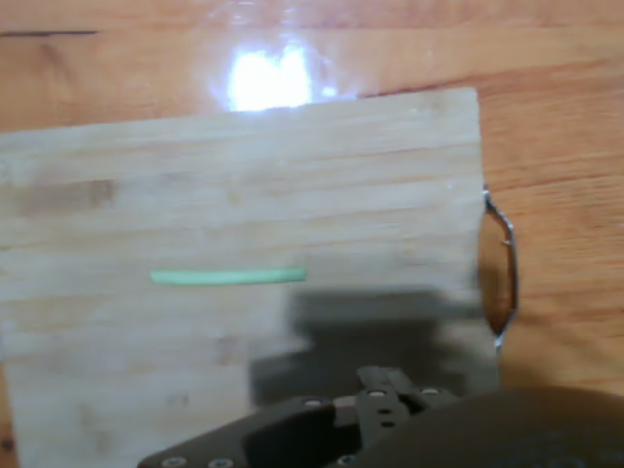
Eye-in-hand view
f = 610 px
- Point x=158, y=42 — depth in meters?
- Approximately 0.410 m
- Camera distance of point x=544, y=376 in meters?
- Approximately 0.435 m
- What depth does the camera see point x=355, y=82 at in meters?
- Approximately 0.417 m
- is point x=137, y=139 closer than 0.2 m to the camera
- No
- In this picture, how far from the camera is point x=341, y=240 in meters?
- Approximately 0.408 m
